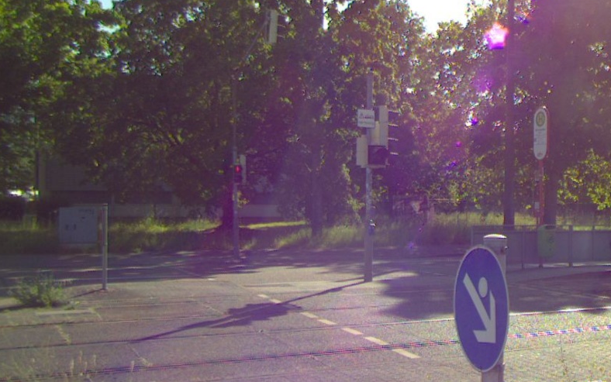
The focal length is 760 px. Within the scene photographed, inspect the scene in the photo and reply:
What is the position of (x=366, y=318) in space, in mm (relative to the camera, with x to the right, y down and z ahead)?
(776, 1544, 9544)

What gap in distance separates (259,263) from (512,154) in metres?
24.9

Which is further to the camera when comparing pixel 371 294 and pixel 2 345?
pixel 371 294

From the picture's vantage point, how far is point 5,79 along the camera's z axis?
25494 mm

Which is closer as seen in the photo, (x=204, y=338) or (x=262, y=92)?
(x=204, y=338)

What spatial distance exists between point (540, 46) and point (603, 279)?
2340 centimetres

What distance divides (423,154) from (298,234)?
78.2 ft

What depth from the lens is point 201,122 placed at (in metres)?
29.5

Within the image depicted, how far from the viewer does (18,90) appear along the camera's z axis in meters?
29.1

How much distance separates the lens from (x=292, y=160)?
124ft

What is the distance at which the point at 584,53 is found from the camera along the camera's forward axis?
3154 centimetres

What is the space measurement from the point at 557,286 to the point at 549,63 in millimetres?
20768

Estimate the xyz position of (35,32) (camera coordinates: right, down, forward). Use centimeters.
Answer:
(-795, -457, 2468)

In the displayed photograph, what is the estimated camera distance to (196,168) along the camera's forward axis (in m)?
32.8

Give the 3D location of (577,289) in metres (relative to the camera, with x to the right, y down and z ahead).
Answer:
(4.59, 1.60, 12.36)

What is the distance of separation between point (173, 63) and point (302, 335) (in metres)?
24.9

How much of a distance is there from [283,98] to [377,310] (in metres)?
20.4

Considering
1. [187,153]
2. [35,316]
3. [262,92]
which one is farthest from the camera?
[187,153]

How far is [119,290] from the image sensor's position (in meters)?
12.6

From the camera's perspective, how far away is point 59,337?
8.56 metres

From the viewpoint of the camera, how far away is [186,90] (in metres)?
29.5

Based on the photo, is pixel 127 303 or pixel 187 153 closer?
pixel 127 303

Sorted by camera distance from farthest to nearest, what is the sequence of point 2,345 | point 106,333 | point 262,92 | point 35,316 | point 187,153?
point 187,153 → point 262,92 → point 35,316 → point 106,333 → point 2,345
